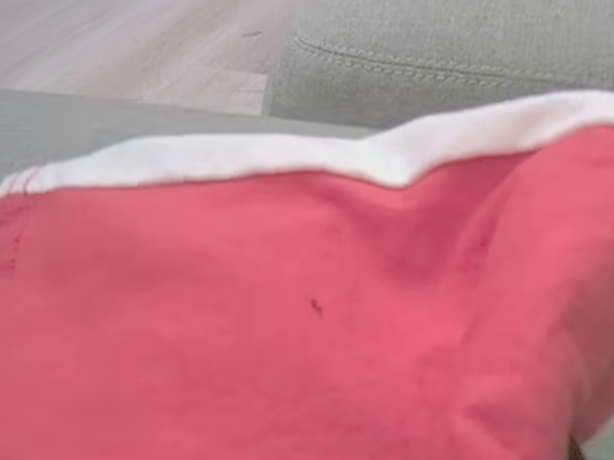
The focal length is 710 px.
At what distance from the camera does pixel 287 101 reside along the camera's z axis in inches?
19.52

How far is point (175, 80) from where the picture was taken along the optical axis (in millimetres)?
1265

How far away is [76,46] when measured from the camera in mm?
1407

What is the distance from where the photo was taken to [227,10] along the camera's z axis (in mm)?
1489
